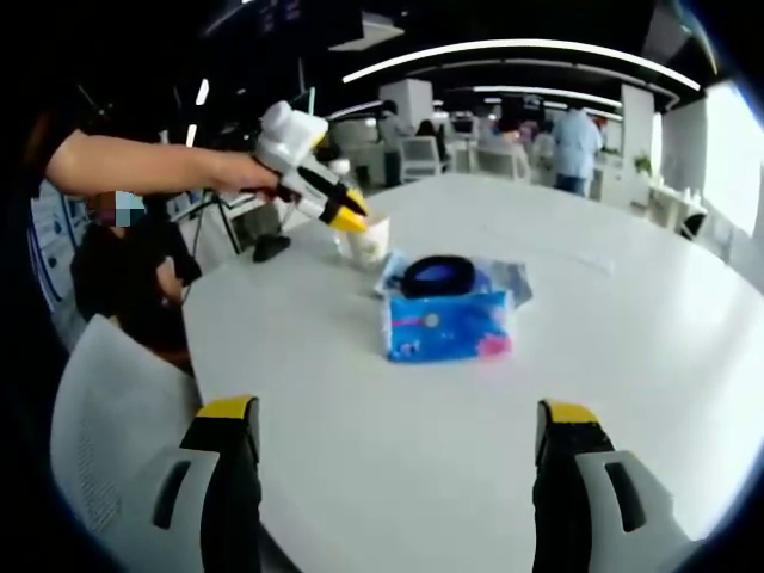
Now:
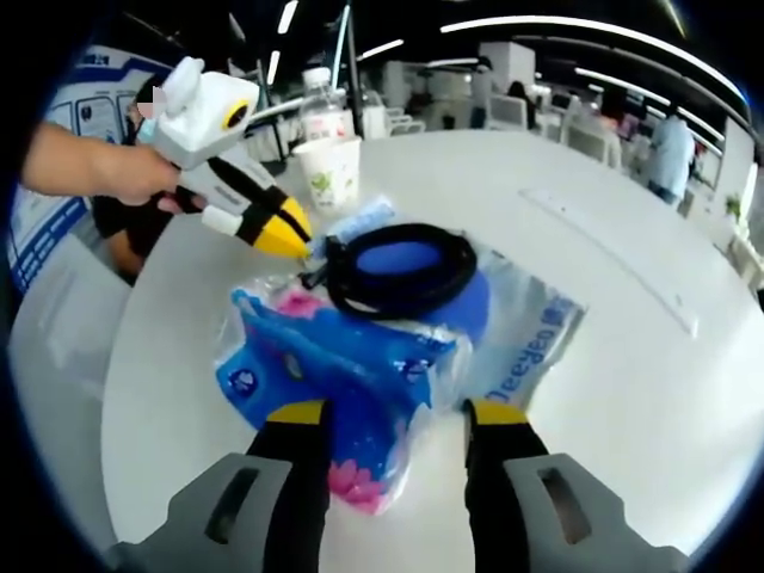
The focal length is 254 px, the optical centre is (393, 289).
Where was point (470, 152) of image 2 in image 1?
[427, 205]
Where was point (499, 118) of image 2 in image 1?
[412, 159]
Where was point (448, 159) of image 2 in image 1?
[417, 215]
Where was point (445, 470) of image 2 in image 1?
[530, 354]
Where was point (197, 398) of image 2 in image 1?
[382, 397]
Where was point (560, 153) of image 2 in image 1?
[486, 185]
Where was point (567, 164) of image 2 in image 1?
[495, 194]
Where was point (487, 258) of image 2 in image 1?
[491, 271]
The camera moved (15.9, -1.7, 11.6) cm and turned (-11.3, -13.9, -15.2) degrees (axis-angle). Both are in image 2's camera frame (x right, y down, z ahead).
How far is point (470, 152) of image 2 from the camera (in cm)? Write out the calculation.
Same point in image 1: (427, 205)
Lens distortion: too large to triangulate
Depth ≈ 45.7 cm
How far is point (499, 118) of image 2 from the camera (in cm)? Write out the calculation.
Same point in image 1: (412, 159)
Lens distortion: too large to triangulate
Depth ≈ 198.0 cm
